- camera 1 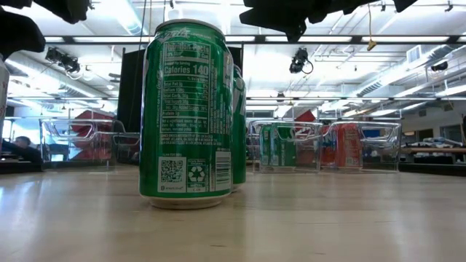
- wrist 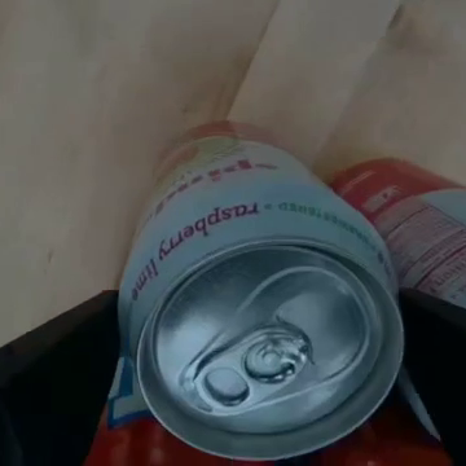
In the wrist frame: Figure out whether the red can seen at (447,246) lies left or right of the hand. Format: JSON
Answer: {"result": "right"}
